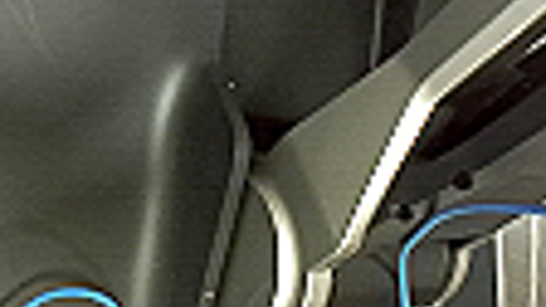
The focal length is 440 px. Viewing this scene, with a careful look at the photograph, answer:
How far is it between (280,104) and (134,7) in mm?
145

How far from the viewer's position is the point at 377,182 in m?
0.208

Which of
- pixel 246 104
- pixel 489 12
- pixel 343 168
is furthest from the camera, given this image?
pixel 246 104

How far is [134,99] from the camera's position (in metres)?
0.243

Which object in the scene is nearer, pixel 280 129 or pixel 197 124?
pixel 197 124

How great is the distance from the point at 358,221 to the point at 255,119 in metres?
0.145

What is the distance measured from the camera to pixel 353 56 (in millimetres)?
395

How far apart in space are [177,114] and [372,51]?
222 millimetres

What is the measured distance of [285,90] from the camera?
350 mm

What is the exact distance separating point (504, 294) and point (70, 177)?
177.0 cm

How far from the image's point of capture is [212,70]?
26.0 centimetres

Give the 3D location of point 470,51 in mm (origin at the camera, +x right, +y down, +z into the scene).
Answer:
(78, -41, 186)

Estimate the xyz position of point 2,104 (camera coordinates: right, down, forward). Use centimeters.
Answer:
(-13.2, -2.4, 20.2)

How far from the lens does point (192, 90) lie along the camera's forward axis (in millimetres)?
256

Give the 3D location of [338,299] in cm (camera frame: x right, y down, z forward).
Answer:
(3.9, 8.8, 26.1)

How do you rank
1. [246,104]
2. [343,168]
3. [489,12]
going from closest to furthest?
1. [489,12]
2. [343,168]
3. [246,104]

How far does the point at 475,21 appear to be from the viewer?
0.184 m

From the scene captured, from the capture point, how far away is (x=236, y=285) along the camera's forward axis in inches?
10.37

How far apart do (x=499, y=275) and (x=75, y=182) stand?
5.522 feet

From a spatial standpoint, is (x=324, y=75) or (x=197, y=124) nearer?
(x=197, y=124)

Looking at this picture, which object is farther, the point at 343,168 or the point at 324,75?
the point at 324,75

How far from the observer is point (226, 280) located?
0.269 m

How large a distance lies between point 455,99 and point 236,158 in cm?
11.2
